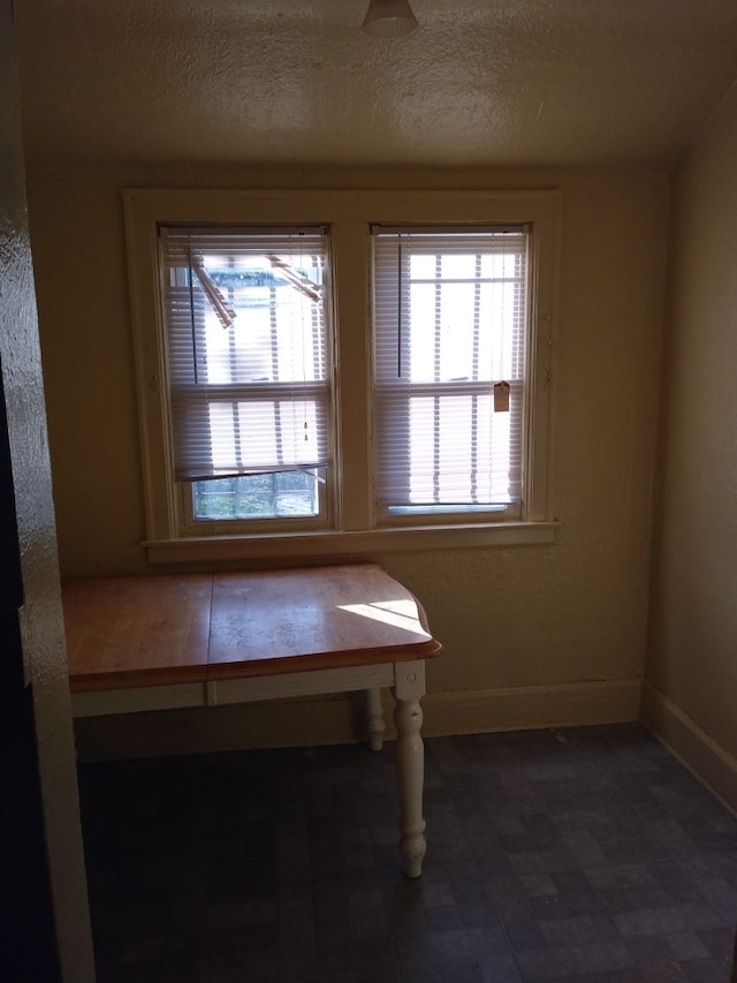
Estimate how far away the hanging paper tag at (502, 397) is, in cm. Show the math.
Opposite edges: (502, 381), (502, 413)
Real span ≈ 13.0 cm
Apparent span = 413 - 381 = 32 px
Focal length ≈ 680 px
Depth = focal length · real span / apparent span = 680 · 13.0 / 32 = 276.2 cm
